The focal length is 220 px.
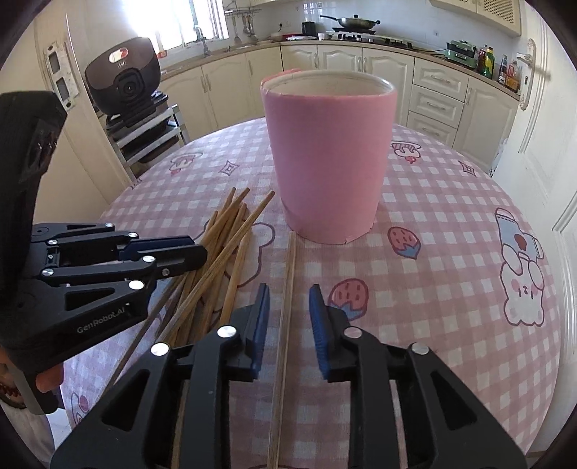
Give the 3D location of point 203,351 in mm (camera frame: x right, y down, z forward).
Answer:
(-29, 40, 65)

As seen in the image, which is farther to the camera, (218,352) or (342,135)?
(342,135)

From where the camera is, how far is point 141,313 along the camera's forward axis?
0.085 meters

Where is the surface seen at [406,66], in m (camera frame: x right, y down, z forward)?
(0.822, -1.167, 1.050)

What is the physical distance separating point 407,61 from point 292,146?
5.501ft

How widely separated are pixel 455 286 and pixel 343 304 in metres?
0.089

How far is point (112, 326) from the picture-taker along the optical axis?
0.065 meters

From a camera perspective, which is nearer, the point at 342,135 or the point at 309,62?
the point at 342,135

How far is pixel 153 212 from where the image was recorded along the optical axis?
0.704 ft

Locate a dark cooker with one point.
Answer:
(123, 79)

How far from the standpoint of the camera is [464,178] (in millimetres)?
197

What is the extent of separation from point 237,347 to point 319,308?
0.040 meters

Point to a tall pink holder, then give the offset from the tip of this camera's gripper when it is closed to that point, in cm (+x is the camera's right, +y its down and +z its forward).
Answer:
(328, 162), offset (2.0, -7.4, -1.9)

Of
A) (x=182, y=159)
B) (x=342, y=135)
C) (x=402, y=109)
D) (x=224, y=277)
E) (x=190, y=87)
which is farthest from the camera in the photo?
(x=402, y=109)

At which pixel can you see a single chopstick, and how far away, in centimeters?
(289, 267), 15.5 centimeters

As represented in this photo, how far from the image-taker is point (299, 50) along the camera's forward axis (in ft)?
4.747

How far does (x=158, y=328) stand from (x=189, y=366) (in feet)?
0.301

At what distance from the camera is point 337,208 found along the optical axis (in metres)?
0.137

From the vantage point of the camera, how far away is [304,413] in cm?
9.4

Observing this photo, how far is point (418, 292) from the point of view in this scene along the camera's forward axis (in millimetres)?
131
